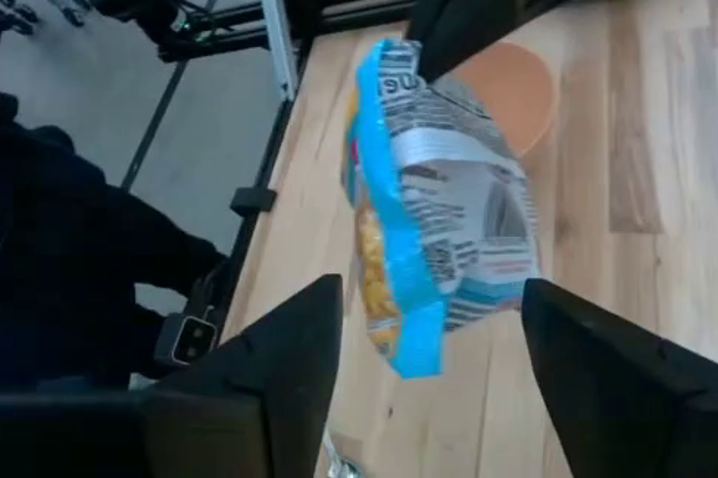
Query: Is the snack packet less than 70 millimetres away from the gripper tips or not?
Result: yep
